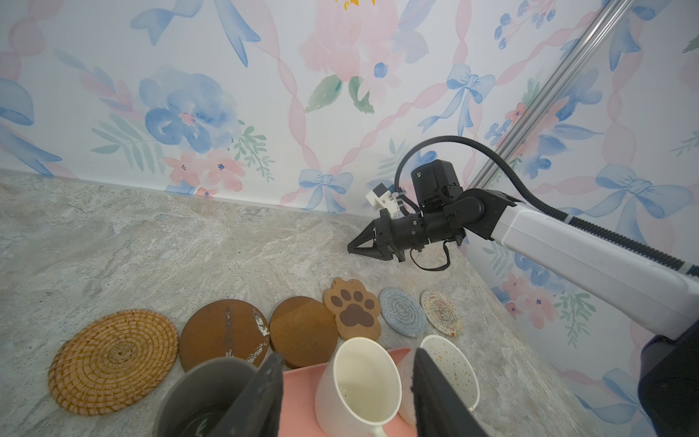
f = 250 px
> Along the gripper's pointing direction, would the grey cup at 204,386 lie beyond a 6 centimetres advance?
Yes.
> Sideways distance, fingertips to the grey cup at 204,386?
Left by 12.7 centimetres.
